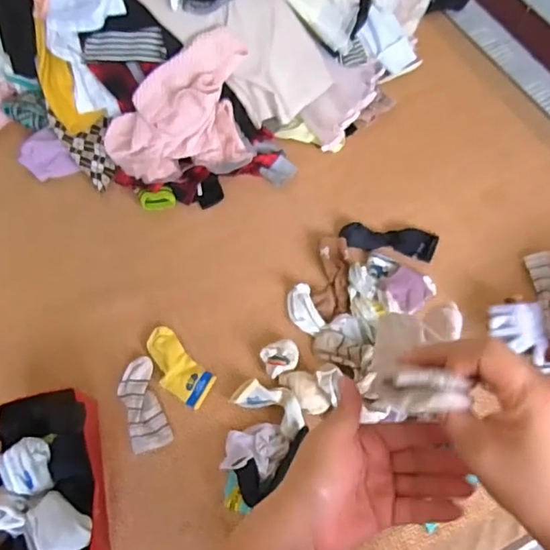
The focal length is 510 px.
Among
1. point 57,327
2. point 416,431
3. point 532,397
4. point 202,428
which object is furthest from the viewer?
point 57,327

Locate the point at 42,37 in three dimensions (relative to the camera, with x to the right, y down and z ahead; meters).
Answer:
(-0.477, -0.487, 1.050)

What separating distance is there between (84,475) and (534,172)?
0.975 m

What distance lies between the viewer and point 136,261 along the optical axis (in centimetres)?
100.1

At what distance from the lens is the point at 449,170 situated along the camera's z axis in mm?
1023

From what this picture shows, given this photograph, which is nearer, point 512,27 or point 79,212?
point 79,212

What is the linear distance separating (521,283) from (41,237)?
3.042 feet

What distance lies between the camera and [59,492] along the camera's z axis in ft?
2.398

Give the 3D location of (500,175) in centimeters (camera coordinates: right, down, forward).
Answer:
(44.4, -19.6, 100.6)

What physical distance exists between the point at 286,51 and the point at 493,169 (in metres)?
0.473

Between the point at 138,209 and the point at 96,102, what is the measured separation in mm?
253

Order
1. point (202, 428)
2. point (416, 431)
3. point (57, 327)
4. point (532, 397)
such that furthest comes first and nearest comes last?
point (57, 327) → point (202, 428) → point (416, 431) → point (532, 397)

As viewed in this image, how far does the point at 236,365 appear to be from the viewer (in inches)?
35.37

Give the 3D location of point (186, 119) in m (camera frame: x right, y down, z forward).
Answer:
(-0.176, -0.311, 1.023)

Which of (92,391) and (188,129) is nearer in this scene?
(92,391)

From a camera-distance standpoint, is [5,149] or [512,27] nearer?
[5,149]

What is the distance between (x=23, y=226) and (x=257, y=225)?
1.529 ft

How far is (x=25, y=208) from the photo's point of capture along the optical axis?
1027 millimetres

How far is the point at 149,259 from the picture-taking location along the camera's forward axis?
1.004m

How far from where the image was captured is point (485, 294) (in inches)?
36.98

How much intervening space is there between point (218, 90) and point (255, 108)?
0.270ft

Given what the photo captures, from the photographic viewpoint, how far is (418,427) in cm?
39.1

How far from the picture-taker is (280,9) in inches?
39.61
